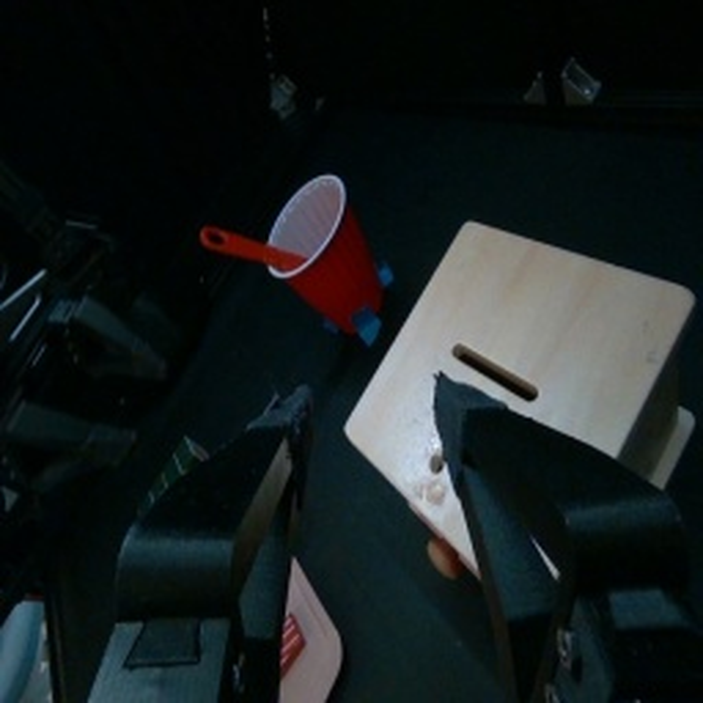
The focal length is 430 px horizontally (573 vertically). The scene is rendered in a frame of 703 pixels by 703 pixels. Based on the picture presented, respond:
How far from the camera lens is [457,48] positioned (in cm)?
39.5

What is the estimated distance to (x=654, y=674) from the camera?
0.063 metres

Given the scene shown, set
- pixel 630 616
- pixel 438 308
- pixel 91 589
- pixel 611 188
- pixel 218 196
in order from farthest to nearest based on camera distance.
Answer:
1. pixel 218 196
2. pixel 91 589
3. pixel 611 188
4. pixel 438 308
5. pixel 630 616

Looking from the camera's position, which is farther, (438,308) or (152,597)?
(438,308)

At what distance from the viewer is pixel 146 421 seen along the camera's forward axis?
54.4 cm

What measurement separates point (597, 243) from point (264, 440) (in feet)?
0.944

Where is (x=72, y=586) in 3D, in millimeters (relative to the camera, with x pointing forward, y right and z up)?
(493, -325, -205)

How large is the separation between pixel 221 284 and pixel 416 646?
0.417 m

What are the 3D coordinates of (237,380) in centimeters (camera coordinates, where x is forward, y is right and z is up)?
(47.3, -12.8, -2.5)

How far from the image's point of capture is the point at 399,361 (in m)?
0.242

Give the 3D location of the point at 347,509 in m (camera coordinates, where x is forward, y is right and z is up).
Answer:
(0.335, -0.005, -0.093)

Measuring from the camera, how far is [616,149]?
0.325 m

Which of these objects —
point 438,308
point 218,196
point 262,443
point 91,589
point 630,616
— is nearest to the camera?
point 630,616

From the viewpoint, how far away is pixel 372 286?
0.371 meters

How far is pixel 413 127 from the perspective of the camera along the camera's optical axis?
48.0cm

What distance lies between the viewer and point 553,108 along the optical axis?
14.11 inches

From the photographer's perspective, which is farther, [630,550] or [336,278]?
[336,278]

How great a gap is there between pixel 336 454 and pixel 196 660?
29.5cm

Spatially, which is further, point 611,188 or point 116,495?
point 116,495

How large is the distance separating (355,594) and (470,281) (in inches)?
7.25

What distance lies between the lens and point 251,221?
0.547 m

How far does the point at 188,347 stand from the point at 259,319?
0.341ft

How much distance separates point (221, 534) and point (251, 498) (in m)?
0.011
